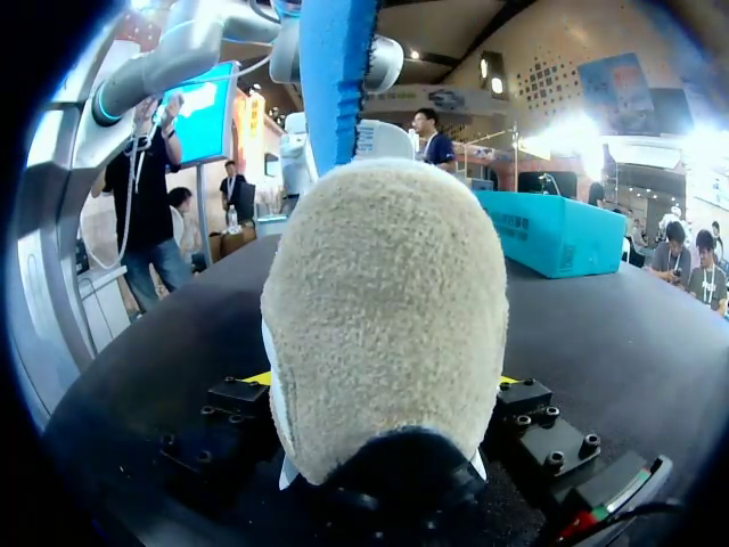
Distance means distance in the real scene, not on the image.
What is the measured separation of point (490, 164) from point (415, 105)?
259.1cm

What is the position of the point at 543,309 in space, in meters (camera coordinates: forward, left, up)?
(0.241, -0.198, -0.035)

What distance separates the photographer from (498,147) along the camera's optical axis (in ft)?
16.589

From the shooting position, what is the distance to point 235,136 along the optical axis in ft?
10.848

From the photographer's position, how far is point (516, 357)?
168 mm

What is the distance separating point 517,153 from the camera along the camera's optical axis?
481.4cm

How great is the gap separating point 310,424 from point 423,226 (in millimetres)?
47

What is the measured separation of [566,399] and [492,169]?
6735 millimetres

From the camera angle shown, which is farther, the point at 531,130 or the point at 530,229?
the point at 531,130

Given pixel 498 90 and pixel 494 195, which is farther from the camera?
pixel 498 90

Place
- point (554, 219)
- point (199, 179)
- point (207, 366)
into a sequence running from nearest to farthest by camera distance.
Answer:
point (207, 366) → point (554, 219) → point (199, 179)

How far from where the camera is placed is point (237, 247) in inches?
63.07

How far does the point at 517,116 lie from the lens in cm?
433.4

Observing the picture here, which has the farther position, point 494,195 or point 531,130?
point 531,130

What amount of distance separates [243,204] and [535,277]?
6.598ft

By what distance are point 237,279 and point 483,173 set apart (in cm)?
669.7

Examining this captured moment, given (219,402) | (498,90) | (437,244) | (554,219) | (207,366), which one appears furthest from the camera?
(498,90)

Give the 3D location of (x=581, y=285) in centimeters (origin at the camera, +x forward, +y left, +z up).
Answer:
(30.6, -34.6, -0.9)

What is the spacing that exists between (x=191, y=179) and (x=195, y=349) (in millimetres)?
3292

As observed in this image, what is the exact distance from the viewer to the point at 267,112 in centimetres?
426.9

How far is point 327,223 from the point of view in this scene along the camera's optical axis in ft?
0.149

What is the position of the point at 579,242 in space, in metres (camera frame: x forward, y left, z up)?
(0.319, -0.358, 0.069)

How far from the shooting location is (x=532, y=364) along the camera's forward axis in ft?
0.516
